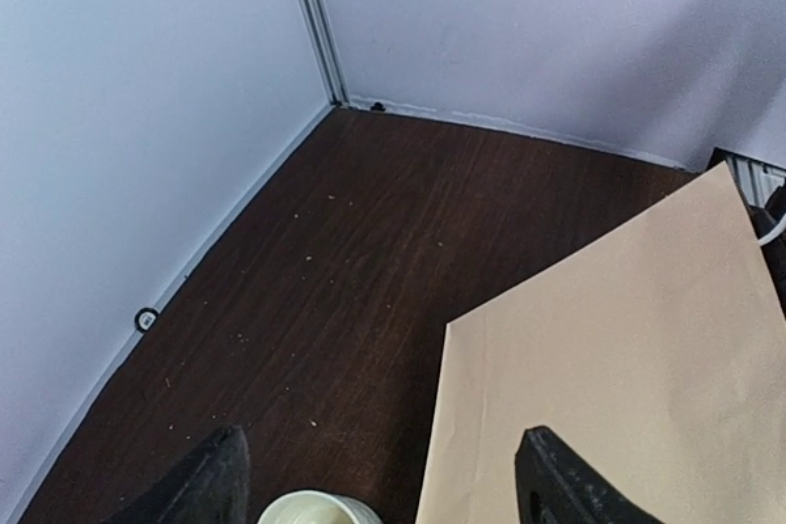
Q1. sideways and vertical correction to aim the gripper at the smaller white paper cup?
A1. 6 centimeters left; 25 centimeters down

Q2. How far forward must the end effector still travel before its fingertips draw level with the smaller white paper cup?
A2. 12 centimeters

